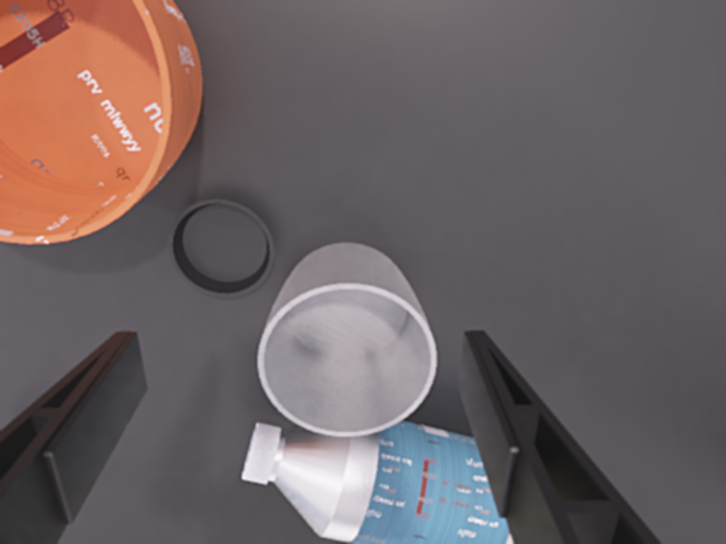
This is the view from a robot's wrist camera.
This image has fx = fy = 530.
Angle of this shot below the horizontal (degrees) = 67
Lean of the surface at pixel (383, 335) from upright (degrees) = 89
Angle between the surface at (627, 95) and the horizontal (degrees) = 0
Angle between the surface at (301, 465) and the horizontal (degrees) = 49
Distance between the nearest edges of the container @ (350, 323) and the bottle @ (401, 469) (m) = 0.017
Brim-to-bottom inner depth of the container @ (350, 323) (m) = 0.057
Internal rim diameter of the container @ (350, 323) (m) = 0.075
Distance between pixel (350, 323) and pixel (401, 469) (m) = 0.081
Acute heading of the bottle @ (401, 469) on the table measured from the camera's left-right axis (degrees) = 18
